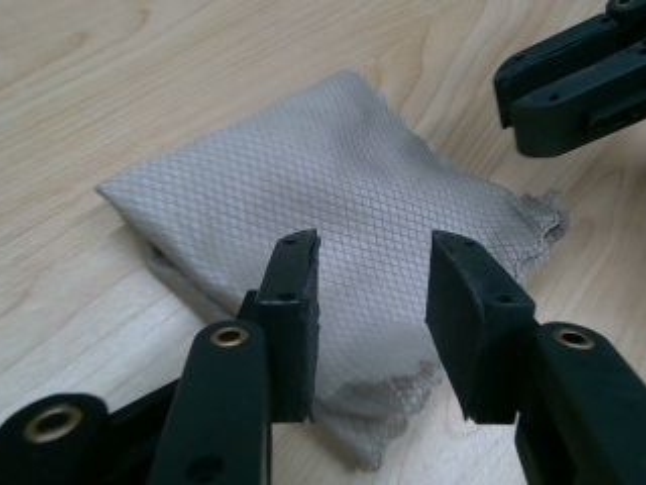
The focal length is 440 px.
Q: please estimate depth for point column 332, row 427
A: Roughly 0.125 m.
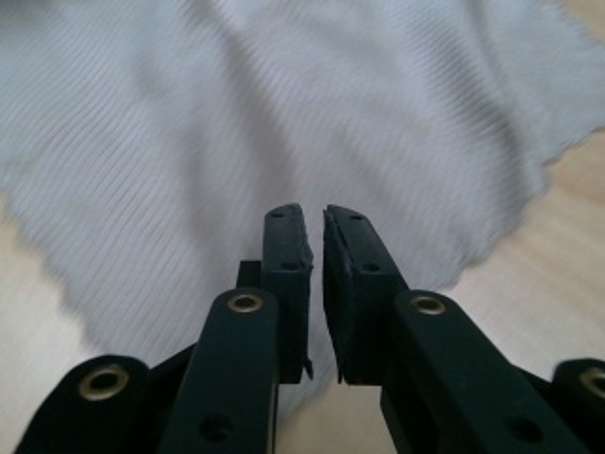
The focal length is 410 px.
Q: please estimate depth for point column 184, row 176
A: Roughly 0.145 m.
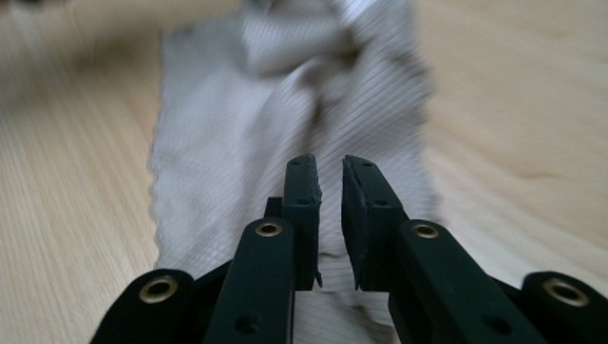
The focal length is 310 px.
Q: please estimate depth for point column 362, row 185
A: Roughly 0.079 m.
